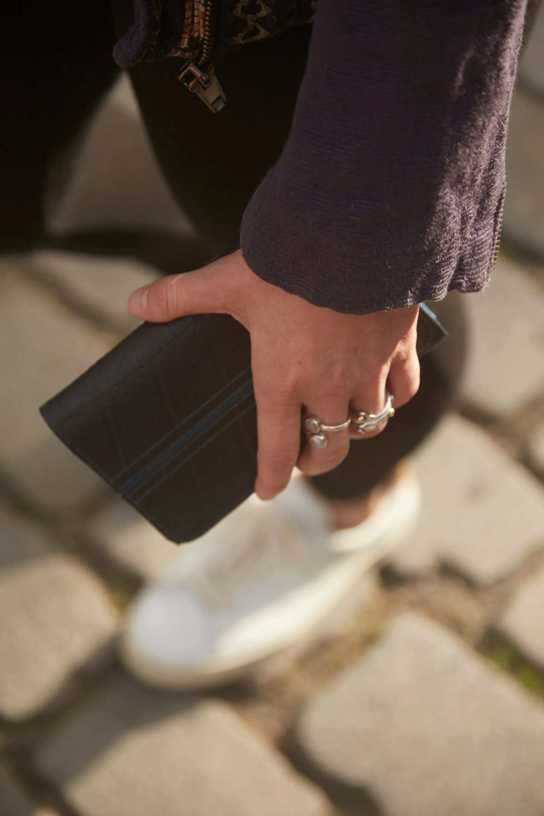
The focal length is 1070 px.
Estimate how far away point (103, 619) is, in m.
0.705
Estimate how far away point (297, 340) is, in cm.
44.6
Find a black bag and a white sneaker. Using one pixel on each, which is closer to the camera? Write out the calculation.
Black bag: pixel (177, 419), depth ~ 50.7 cm
White sneaker: pixel (255, 586), depth ~ 70.5 cm
Depths: 50.7 < 70.5
Answer: black bag
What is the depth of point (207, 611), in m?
0.693
